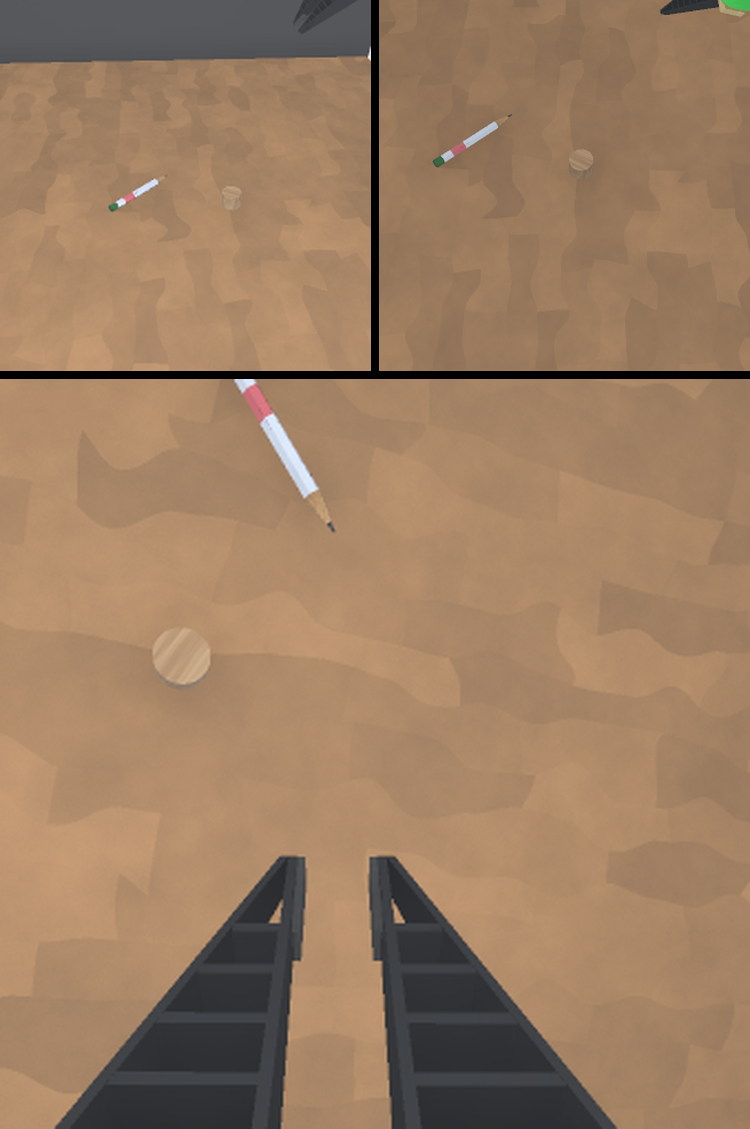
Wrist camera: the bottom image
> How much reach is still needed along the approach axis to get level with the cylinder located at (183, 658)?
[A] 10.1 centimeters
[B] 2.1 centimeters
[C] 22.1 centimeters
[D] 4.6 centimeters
C
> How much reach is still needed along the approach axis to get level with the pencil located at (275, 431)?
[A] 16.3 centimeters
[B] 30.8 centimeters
B
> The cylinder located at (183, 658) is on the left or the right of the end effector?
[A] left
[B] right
A
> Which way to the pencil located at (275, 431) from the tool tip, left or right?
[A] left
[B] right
A
